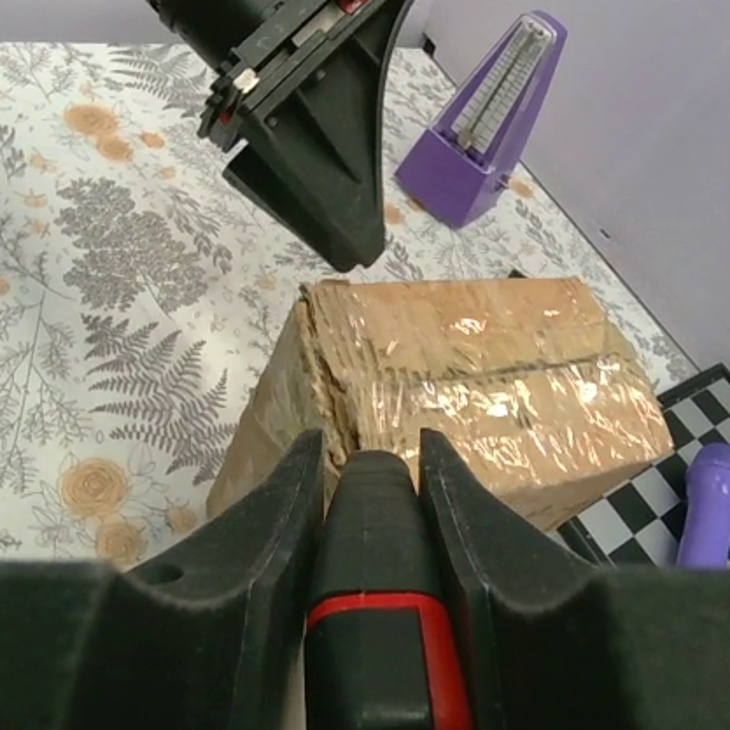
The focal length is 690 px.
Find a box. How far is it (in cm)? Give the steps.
Location: (515, 366)
Edge pixels: (254, 391), (659, 408)
Apparent span = sqrt((659 - 254)^2 + (408 - 391)^2) = 405 px
True span: about 19.0 cm
Distance = focal length * true span / apparent span = 690 * 19.0 / 405 = 32.4 cm
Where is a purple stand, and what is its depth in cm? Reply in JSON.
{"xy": [718, 480], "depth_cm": 54.4}
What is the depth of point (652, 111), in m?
0.733
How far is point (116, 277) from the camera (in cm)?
52.8
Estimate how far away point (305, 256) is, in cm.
61.6
